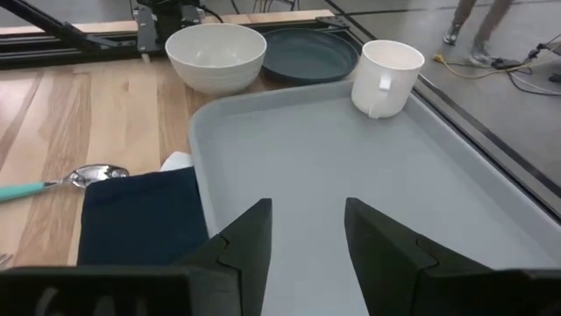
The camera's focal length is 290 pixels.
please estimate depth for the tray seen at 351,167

37.5cm

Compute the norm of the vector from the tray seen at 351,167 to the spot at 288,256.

15.0cm

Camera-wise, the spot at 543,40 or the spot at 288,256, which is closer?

The spot at 288,256

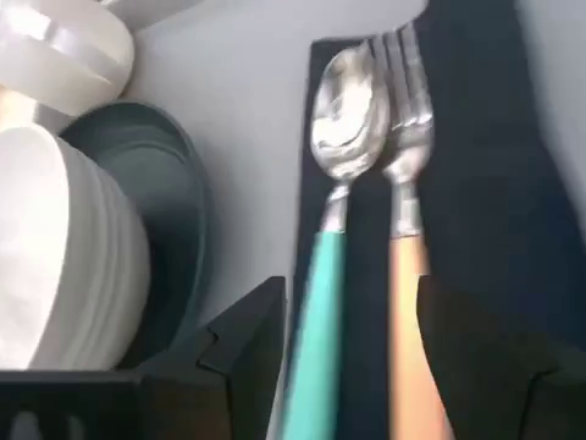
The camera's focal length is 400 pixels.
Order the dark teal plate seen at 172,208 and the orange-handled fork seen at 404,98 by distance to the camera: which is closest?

The orange-handled fork

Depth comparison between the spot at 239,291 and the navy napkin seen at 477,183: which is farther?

The spot at 239,291

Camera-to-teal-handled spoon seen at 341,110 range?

17.8cm

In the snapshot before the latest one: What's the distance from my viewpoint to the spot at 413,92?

47.4cm

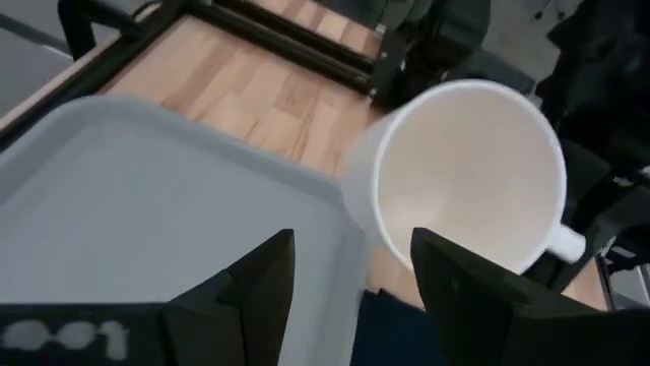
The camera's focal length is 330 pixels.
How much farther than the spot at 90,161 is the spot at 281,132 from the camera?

9.7cm

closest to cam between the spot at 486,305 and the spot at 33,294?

The spot at 486,305

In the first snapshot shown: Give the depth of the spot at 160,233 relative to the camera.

28.1cm

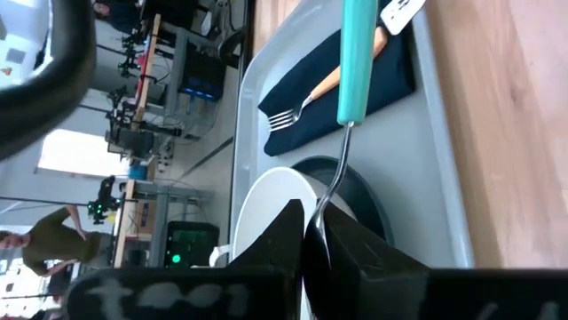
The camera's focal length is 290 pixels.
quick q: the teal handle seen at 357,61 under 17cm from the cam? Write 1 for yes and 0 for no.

1

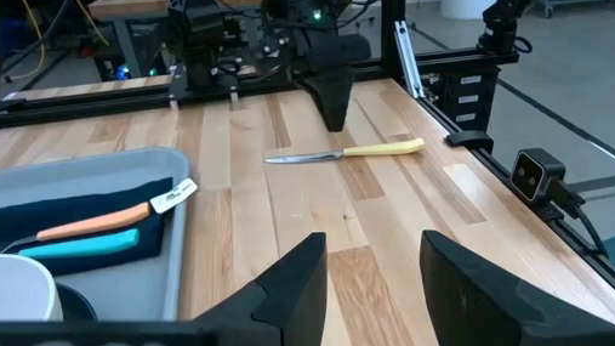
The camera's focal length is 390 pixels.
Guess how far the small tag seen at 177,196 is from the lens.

44.4cm

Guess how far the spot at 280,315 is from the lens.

6.3cm

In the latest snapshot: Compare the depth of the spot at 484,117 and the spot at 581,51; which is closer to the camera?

The spot at 484,117

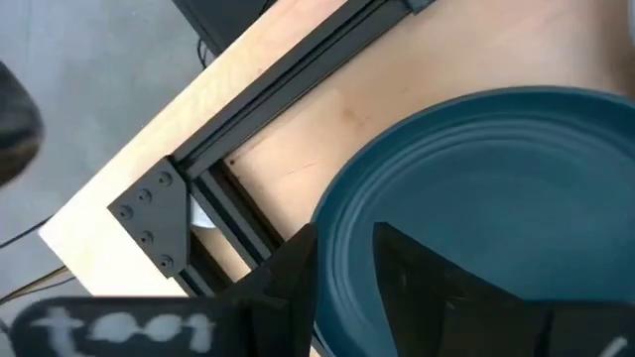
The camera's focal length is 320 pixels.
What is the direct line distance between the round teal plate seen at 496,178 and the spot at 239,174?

14.3cm

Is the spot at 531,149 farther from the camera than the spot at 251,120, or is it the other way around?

The spot at 251,120

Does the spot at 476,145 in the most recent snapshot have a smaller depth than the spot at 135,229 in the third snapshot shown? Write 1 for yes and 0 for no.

1

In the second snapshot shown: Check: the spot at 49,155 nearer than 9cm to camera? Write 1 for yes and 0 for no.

0

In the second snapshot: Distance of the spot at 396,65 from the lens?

17.8cm

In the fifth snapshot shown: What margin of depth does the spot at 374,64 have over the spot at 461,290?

72.2cm

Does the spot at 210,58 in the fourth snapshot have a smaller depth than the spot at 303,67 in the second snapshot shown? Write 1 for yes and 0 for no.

0

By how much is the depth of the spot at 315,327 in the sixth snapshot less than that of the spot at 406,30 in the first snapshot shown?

282.1cm

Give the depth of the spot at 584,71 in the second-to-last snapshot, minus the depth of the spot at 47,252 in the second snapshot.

269.2cm

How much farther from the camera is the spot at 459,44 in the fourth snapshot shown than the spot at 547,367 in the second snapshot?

15.9cm

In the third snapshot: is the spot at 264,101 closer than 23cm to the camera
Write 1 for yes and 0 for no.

0

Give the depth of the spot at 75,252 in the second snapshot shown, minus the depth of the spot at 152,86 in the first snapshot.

-31.8cm

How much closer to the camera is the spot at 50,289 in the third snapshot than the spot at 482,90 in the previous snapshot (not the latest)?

55.8cm

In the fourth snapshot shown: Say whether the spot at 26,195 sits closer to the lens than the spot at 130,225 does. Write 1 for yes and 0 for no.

0

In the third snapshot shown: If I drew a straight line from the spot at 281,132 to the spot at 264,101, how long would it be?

5.4cm

